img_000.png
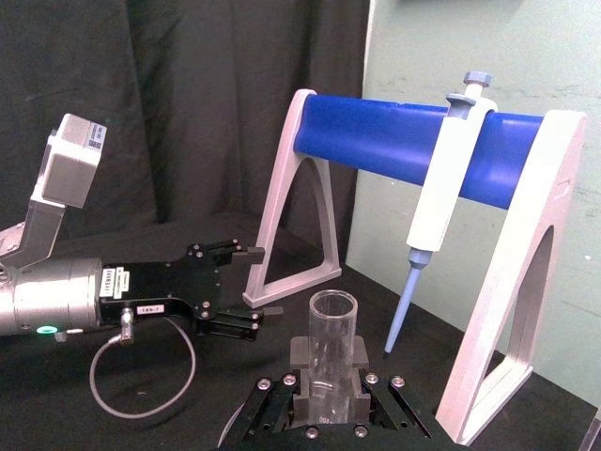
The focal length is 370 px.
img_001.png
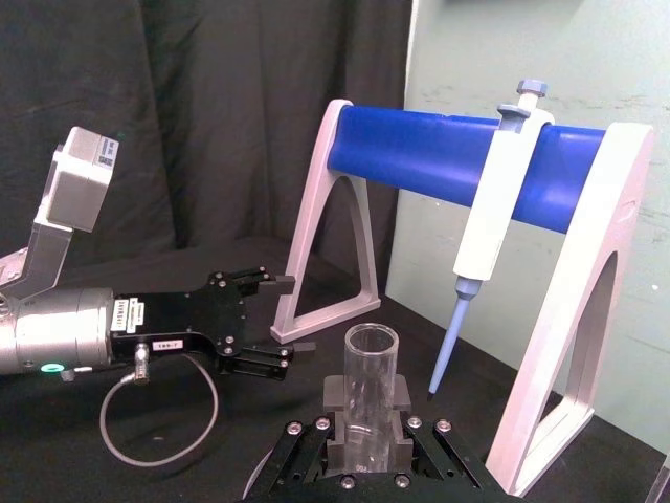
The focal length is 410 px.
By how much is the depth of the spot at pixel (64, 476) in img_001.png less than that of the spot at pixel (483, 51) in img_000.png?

0.333 meters

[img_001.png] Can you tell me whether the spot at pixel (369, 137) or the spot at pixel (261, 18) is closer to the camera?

the spot at pixel (369, 137)

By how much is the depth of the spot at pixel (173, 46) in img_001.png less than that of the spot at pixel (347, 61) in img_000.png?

0.187 meters

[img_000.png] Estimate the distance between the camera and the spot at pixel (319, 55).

0.804 meters

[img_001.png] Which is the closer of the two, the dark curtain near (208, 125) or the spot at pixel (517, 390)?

the spot at pixel (517, 390)

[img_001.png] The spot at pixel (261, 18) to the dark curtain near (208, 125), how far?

0.200 meters

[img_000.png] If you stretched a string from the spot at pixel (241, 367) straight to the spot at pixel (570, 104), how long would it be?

0.620 meters

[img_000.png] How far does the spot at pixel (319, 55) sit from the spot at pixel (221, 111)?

0.251 meters

